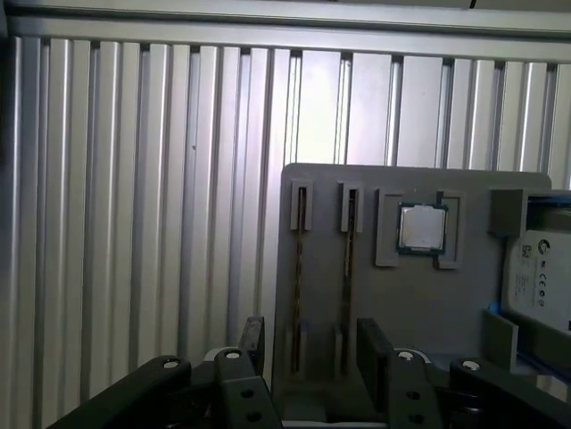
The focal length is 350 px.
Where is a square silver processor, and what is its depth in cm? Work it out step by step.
Pixel: (423, 222)
Opposite edges: (399, 226), (444, 229)
Size in pixels = sqrt((444 - 399)**2 + (229 - 226)**2) = 45 px
Real size ~ 3.3 cm
Depth = focal length * real size / size in pixels = 350 * 3.3 / 45 = 25.7 cm
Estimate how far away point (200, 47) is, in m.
0.275
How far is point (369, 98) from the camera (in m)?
0.272
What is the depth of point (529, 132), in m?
0.271
